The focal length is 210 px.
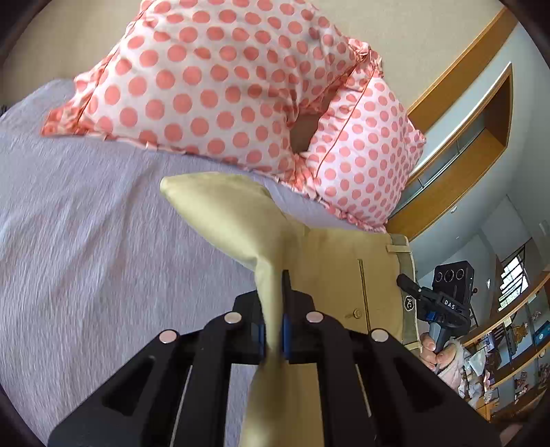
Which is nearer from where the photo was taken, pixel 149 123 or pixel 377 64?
pixel 149 123

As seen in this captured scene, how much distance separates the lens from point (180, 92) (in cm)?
22.3

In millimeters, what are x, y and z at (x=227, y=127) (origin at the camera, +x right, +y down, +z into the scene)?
(-71, -148, 290)

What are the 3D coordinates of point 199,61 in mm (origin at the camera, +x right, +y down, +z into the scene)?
(-105, -230, 216)

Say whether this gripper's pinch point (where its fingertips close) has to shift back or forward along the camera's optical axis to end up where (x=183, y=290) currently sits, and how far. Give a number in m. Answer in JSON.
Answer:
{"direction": "forward", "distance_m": 0.041}

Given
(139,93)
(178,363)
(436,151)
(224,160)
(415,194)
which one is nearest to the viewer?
(178,363)

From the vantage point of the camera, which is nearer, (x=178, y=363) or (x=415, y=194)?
(x=178, y=363)

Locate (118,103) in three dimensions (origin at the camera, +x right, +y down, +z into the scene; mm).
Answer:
(-204, -159, 184)

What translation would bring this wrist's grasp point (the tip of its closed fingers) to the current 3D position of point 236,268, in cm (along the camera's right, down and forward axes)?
(-4.1, 1.3, 9.6)

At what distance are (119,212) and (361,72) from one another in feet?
1.804

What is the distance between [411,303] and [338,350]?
267 millimetres

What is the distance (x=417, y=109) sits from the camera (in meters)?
0.524

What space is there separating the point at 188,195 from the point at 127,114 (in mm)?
194

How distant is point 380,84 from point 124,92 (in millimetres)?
534

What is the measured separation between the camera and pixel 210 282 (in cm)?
19.6

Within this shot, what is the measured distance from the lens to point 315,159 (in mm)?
479

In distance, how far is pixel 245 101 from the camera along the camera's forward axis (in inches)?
11.47

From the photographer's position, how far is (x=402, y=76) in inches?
16.98

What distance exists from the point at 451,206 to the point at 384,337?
1.961 metres

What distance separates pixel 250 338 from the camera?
7.4 centimetres

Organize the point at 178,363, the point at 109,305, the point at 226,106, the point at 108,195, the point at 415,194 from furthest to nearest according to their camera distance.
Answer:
1. the point at 415,194
2. the point at 226,106
3. the point at 108,195
4. the point at 109,305
5. the point at 178,363

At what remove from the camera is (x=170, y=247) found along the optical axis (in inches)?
7.47

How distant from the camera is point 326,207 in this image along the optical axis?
0.498 metres

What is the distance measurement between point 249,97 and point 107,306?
13.05 inches

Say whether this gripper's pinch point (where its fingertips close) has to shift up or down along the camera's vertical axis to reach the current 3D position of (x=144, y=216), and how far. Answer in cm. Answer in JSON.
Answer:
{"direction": "up", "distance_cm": 4.4}

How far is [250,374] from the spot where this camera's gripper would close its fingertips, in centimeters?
10.6
